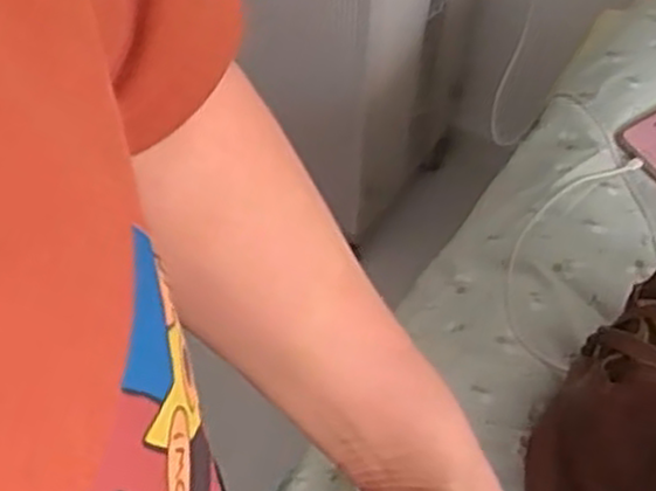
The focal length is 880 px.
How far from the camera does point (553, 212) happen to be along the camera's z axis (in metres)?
0.834

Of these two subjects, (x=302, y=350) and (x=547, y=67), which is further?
(x=547, y=67)

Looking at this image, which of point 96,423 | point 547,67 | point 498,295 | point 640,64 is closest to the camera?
point 96,423

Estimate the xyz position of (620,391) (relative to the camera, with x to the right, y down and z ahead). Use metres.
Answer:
(0.199, 0.099, 0.599)

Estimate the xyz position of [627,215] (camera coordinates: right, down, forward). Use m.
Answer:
(0.291, -0.029, 0.849)

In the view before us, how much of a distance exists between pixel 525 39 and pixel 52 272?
1.353 m

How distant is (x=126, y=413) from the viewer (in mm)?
190

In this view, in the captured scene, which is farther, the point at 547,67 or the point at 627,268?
the point at 547,67

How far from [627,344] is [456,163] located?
1.050 meters

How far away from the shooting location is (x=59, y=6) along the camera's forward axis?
0.187 m

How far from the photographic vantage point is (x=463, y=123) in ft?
5.277

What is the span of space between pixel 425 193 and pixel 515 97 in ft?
0.907

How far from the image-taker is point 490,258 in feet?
2.747

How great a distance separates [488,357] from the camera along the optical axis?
2.482ft

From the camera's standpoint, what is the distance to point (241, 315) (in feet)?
1.091

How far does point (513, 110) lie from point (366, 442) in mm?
1207

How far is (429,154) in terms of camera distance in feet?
5.416

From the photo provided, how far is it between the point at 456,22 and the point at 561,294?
757 mm

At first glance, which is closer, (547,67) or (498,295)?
(498,295)

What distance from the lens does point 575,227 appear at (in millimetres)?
819

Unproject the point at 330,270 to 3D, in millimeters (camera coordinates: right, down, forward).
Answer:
(1, 10, 343)

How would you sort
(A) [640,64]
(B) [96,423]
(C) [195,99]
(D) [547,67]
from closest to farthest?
(B) [96,423] < (C) [195,99] < (A) [640,64] < (D) [547,67]

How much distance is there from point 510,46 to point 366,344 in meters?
1.192
